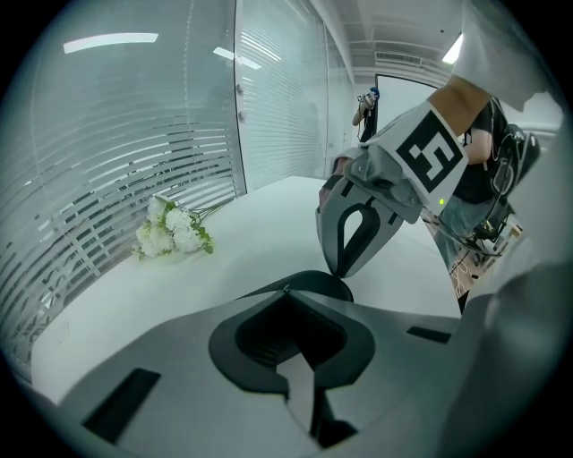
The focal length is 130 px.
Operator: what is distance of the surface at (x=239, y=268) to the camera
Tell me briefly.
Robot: Roughly 7.8 inches from the viewpoint.
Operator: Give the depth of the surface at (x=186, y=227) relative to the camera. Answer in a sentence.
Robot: I'd say 7.4 inches.
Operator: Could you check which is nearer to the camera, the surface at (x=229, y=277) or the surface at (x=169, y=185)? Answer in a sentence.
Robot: The nearer one is the surface at (x=229, y=277).
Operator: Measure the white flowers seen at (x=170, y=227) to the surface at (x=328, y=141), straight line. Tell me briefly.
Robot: roughly 54.7 inches
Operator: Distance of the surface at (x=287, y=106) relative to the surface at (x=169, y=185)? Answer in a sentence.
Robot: It's about 24.8 inches.
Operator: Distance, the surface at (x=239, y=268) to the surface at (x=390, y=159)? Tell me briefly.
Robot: 8.9 inches
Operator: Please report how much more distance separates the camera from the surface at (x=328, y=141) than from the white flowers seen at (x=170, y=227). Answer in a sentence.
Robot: The surface at (x=328, y=141) sits 37.6 inches further back.
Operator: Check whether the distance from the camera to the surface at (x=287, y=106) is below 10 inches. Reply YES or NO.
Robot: NO.
